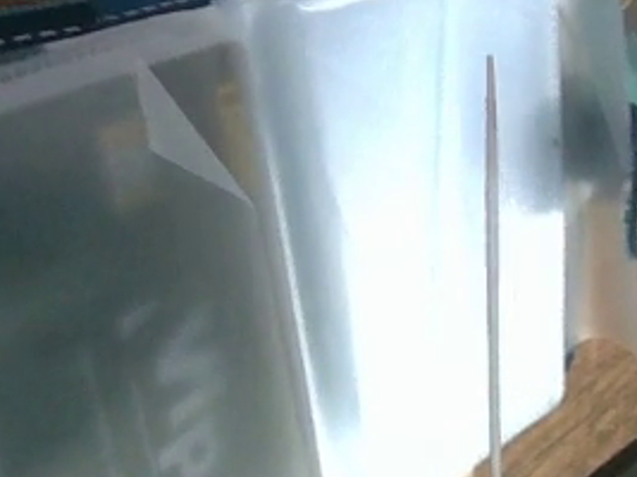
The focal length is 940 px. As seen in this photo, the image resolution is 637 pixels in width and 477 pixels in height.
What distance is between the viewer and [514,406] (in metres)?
0.188

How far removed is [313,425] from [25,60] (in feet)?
0.230

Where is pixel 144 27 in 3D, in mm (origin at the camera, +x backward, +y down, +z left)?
(-122, -26, 21)

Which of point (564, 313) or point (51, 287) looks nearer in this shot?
point (51, 287)

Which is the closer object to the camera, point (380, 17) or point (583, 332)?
point (380, 17)

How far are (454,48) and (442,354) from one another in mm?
54

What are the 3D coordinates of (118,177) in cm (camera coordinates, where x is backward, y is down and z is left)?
(-11.7, -0.7, 2.3)

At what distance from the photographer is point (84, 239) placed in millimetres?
115

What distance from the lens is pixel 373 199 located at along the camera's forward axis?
148 mm

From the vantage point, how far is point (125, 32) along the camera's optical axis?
121 mm

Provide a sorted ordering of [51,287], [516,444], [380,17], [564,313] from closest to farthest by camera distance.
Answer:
[51,287], [380,17], [564,313], [516,444]

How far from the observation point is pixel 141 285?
122mm

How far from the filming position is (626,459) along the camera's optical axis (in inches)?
10.21

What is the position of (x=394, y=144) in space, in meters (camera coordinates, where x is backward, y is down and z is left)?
(-0.149, -0.015, -0.012)

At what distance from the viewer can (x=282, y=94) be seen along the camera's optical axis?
13.4cm

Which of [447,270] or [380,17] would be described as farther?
[447,270]

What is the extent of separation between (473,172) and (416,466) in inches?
2.13

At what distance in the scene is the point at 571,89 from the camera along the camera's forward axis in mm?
176

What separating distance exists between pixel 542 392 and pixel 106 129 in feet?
0.375

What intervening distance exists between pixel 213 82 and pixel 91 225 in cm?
2.5

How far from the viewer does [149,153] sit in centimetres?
12.0

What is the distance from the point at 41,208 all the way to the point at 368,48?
5.5 cm

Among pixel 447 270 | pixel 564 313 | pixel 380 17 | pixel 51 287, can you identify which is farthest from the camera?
pixel 564 313
